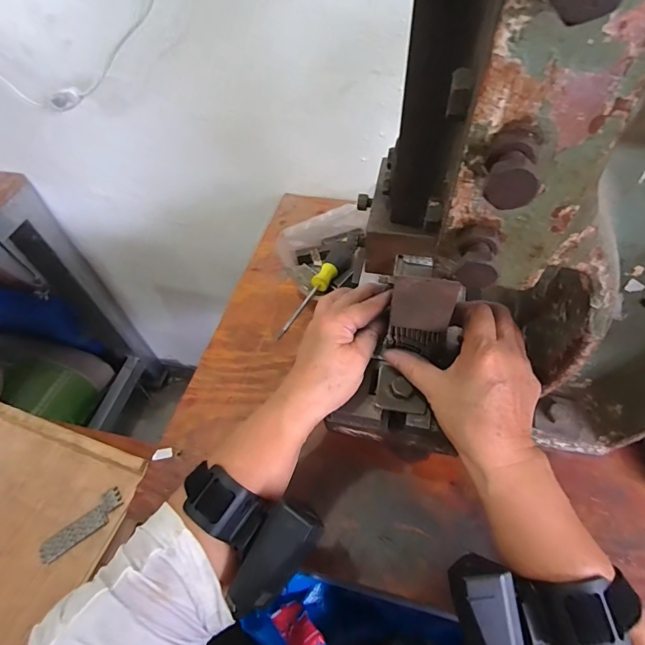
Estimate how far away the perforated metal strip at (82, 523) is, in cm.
40.8
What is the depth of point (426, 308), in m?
0.288
